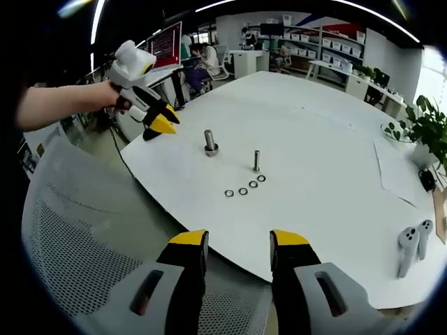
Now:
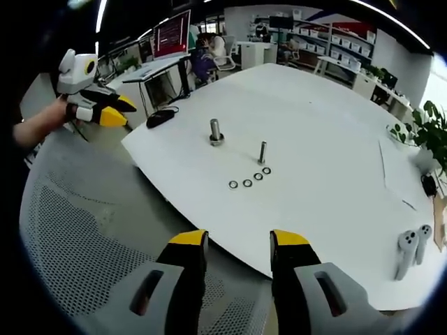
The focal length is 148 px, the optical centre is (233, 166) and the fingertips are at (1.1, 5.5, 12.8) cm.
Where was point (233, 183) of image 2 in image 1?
[229, 192]
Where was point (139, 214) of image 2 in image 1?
[137, 223]
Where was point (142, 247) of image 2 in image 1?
[140, 255]
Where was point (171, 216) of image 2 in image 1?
[169, 224]
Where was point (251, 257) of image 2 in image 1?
[250, 264]
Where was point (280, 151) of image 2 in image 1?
[274, 158]
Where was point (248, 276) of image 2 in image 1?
[247, 282]
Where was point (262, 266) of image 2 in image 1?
[261, 272]
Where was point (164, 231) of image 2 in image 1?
[162, 238]
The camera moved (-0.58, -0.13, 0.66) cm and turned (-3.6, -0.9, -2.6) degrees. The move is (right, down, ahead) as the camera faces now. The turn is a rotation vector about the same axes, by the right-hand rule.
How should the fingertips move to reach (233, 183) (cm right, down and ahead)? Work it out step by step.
In image 1: (229, 192)
Lens distortion: small
Without the rotation = (229, 192) rotated by (3.6, 0.9, 2.6) degrees = (230, 182)
Parallax in x = 230 - 233 = -3 px, too small to triangulate
Depth by eye: about 29.7 cm
Right of the camera = (x - centre x) * depth / focal length = (233 - 233) * 29.7 / 148 = 0.0 cm
Down from the camera = (y - centre y) * depth / focal length = (183 - 166) * 29.7 / 148 = 3.4 cm
From the fingertips = (right, down, depth) - fingertips = (0.0, 3.4, 29.7) - (1.1, 5.5, 12.8) = (-1.1, -2.1, 16.9) cm
Is that point where the fingertips would close? no
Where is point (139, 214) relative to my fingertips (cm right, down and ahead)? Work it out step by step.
In image 1: (137, 223)
Lens distortion: too large to triangulate
Depth by eye: about 26.7 cm
Right of the camera: about -21.0 cm
Down from the camera: about 10.8 cm
From the fingertips = (right, down, depth) - fingertips = (-21.0, 10.8, 26.7) - (1.1, 5.5, 12.8) = (-22.1, 5.3, 13.9) cm
Is that point where the fingertips would close? no
